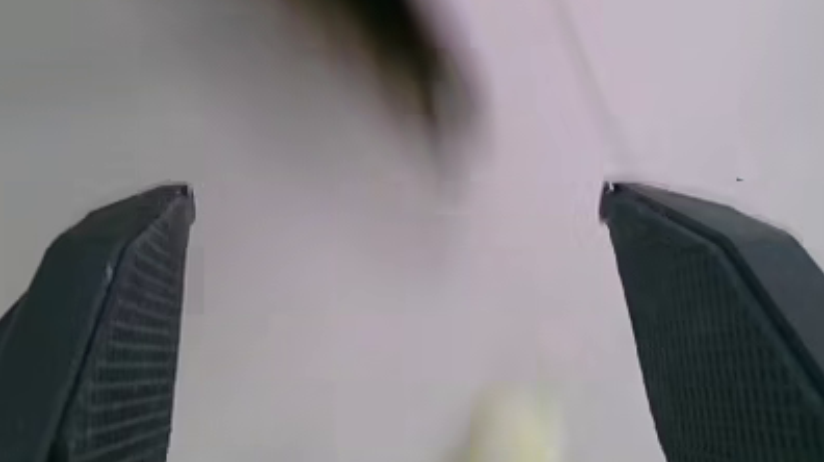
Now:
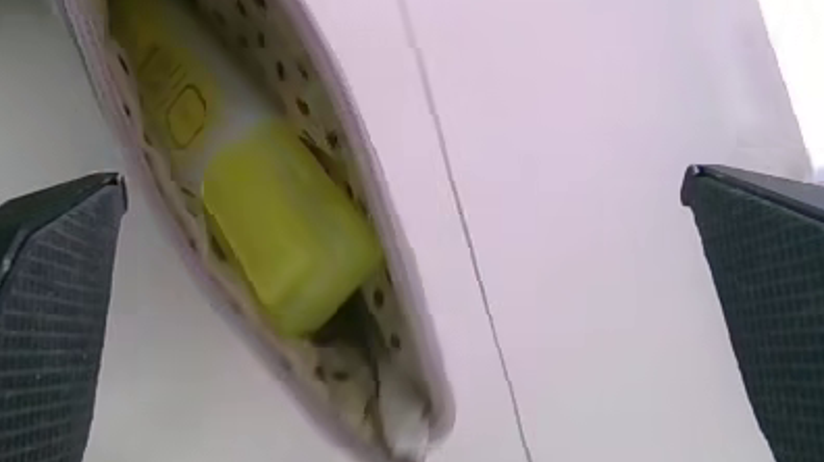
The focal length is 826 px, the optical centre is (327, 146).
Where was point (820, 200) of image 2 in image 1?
on the gripper
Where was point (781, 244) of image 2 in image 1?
on the gripper
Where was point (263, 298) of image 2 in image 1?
moved
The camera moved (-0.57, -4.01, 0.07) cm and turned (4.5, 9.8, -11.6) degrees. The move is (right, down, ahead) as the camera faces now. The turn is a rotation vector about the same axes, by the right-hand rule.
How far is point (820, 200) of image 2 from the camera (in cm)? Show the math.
Same point in image 1: it moves with the camera, so can't triangulate
Depth by eye ~ 8.0 cm
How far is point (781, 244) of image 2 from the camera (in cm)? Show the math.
Same point in image 1: it moves with the camera, so can't triangulate
Depth by eye ~ 8.1 cm
